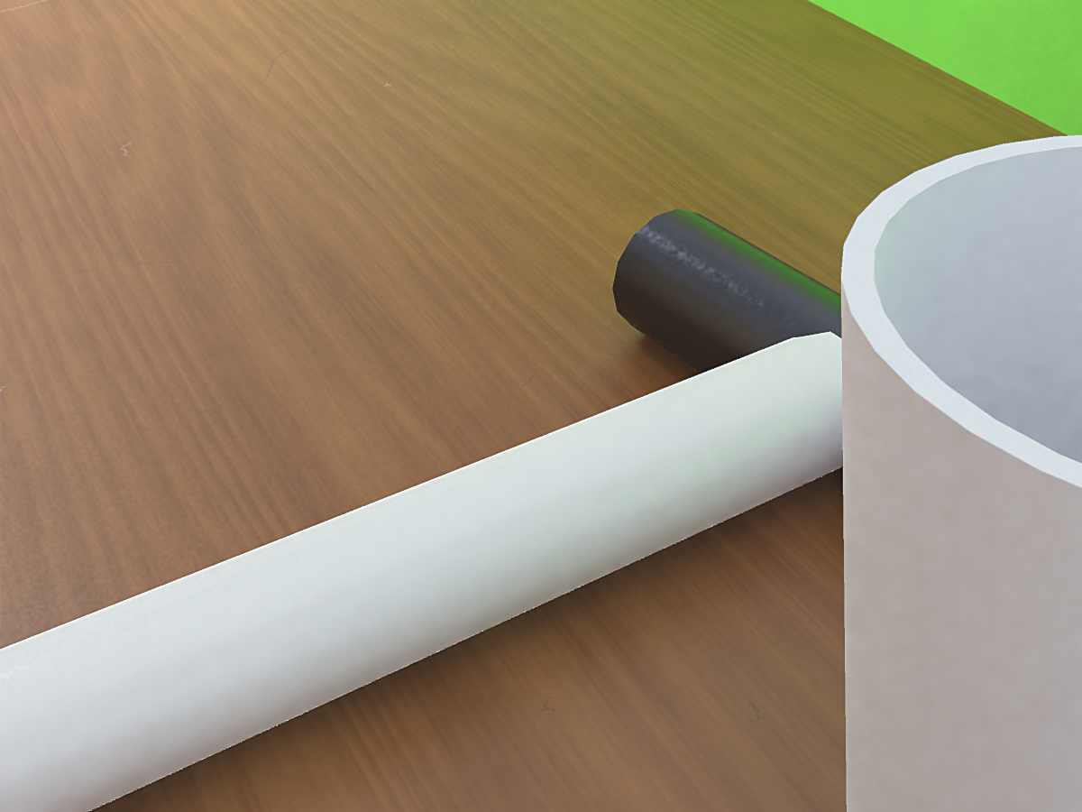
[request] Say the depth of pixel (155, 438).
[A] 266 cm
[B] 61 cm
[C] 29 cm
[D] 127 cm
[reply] C
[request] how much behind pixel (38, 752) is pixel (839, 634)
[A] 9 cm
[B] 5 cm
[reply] B
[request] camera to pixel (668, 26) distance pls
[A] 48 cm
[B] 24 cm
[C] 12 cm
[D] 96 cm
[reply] A
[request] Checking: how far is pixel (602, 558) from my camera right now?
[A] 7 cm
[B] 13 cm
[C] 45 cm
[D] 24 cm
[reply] D
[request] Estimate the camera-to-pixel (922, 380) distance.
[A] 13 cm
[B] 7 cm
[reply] A
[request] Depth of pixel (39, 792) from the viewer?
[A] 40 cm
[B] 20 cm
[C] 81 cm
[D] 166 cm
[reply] B
